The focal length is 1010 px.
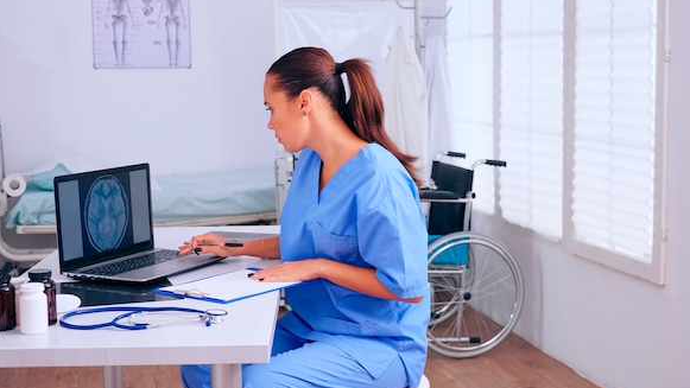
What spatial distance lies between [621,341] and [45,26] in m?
3.29

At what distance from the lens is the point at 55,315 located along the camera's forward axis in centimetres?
184

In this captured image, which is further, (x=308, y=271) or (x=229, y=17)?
(x=229, y=17)

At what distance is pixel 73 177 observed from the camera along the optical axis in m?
2.27

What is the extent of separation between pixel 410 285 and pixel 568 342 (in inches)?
70.7

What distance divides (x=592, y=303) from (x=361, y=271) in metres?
1.64

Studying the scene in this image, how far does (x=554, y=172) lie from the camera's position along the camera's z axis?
12.2 feet

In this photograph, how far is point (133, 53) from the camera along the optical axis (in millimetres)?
5184

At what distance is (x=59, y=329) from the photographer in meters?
1.81

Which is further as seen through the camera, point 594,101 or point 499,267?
point 499,267

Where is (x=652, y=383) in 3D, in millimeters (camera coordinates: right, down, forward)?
(950, 587, 3109)

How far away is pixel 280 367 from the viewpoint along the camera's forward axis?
1.97 metres

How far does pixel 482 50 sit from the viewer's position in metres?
4.39

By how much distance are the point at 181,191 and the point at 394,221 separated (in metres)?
2.58

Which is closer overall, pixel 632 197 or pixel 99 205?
pixel 99 205

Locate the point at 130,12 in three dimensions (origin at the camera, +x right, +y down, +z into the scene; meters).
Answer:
(-1.09, -0.92, 5.13)

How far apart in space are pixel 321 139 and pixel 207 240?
0.40m

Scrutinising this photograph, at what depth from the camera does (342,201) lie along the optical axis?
2.16 meters

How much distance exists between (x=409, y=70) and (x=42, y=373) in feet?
6.16

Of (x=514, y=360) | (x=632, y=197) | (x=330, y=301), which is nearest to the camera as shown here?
(x=330, y=301)

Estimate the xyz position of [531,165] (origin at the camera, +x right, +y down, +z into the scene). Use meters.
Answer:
(0.72, -0.11, 3.89)

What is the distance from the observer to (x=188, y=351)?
169 centimetres

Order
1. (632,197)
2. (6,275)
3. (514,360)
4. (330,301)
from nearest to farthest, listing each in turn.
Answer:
(6,275) < (330,301) < (632,197) < (514,360)
